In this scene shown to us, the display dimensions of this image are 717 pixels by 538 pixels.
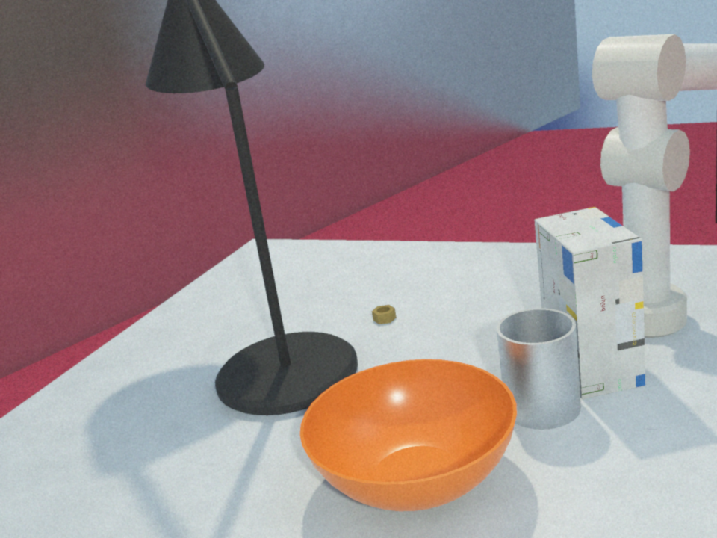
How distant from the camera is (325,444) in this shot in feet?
2.265

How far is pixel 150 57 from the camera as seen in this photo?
3238 millimetres

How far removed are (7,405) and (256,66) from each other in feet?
7.816

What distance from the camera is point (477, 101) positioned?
478.1 centimetres

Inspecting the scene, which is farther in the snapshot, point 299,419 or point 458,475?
point 299,419

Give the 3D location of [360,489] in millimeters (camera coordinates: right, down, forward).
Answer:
(1, 168, 594)

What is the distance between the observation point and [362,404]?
0.736m

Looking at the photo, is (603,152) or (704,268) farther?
(704,268)

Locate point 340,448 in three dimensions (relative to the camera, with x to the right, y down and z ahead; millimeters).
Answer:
(-16, 162, 702)

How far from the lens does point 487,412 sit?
0.697 metres

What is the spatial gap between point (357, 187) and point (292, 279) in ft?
10.085

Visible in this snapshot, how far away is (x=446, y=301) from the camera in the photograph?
999 mm

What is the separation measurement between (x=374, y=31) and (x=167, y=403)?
11.535ft

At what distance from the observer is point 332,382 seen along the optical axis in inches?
32.45

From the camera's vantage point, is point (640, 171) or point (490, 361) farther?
point (490, 361)

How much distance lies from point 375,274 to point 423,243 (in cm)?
12.0

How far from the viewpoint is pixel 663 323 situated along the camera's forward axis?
2.704 ft
